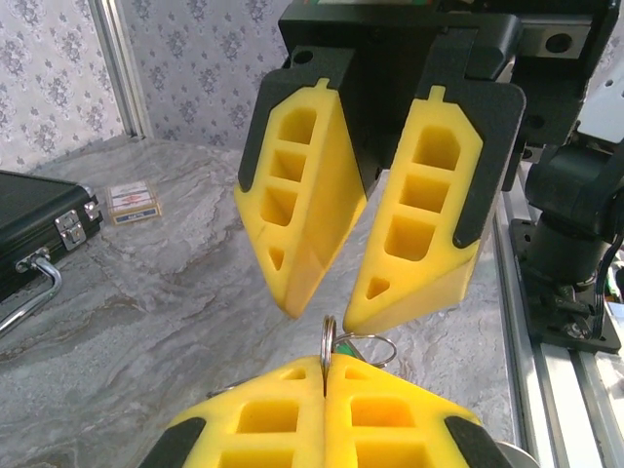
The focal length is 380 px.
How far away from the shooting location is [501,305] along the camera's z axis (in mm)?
368

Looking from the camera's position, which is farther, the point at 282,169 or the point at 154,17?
the point at 154,17

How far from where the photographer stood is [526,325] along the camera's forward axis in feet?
1.140

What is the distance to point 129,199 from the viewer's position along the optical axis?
506 mm

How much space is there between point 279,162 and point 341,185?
2.3cm

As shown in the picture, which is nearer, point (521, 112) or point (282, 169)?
point (521, 112)

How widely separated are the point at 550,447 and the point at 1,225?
500 mm

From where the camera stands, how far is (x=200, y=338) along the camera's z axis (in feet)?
1.096

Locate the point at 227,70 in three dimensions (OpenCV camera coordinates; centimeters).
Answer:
(-16.9, -31.1, 72.2)

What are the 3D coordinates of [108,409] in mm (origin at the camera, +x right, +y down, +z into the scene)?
(-153, 128, 279)

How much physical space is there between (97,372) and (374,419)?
0.308m

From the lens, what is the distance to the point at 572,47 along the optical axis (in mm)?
101

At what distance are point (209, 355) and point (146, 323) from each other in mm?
75

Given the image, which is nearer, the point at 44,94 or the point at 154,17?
the point at 44,94

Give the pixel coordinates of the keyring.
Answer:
(329, 336)

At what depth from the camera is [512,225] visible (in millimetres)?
467

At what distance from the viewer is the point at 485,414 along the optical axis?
0.275 m

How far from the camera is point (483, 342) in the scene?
0.329 meters
